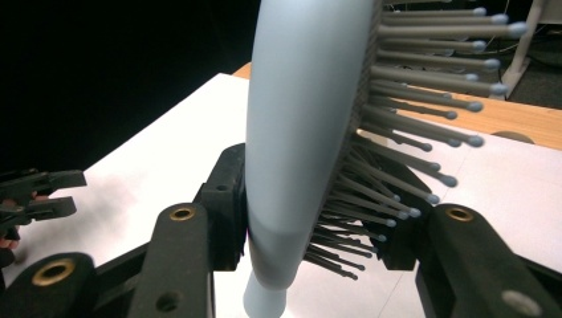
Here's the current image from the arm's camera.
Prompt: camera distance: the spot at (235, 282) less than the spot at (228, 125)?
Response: Yes.

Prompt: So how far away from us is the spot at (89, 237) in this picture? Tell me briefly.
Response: Roughly 39.2 cm.

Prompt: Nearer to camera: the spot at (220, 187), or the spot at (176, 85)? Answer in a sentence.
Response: The closer one is the spot at (220, 187).

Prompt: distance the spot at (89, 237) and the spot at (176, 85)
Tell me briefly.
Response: Roughly 102.9 cm.

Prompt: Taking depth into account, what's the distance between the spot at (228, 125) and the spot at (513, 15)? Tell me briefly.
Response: Roughly 151.2 cm.

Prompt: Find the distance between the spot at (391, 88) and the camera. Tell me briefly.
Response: About 6.5 cm.

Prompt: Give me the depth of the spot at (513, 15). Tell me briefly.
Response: 129.4 cm.

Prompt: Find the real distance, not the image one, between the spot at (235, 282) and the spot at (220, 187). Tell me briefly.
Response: roughly 24.5 cm

